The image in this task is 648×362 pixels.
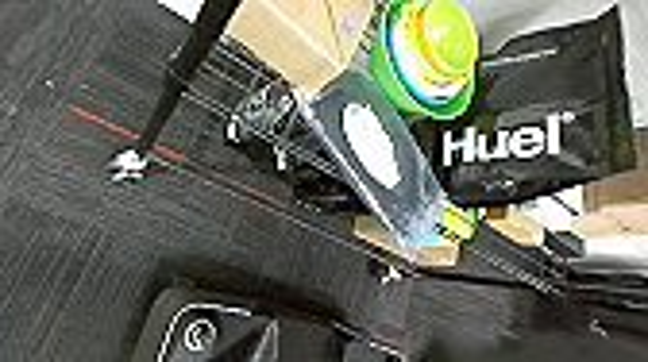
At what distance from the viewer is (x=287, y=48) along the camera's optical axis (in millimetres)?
400

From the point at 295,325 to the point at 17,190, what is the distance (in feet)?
2.26

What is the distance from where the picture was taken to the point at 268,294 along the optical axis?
3.414 feet

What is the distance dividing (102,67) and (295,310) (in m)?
0.84

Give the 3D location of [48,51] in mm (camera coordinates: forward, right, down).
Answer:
(804, -635, -326)

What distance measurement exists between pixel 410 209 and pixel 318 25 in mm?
291

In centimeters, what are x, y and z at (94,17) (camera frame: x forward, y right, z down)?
(86.5, -56.7, -43.8)

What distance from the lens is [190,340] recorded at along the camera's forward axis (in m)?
0.65

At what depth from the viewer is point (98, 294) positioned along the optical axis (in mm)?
803

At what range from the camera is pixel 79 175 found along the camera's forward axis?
81.4cm

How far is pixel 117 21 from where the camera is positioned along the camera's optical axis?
89.2cm

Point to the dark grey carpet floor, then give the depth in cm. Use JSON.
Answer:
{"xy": [86, 217], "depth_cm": 81.2}

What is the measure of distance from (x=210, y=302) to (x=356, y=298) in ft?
2.09

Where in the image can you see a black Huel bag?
(518, 117)

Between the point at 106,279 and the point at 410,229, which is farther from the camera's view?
the point at 106,279

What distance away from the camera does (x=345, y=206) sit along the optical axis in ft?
2.76

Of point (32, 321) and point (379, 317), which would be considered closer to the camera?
point (32, 321)

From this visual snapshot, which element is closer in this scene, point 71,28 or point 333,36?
point 333,36

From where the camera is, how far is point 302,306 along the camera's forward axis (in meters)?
1.10
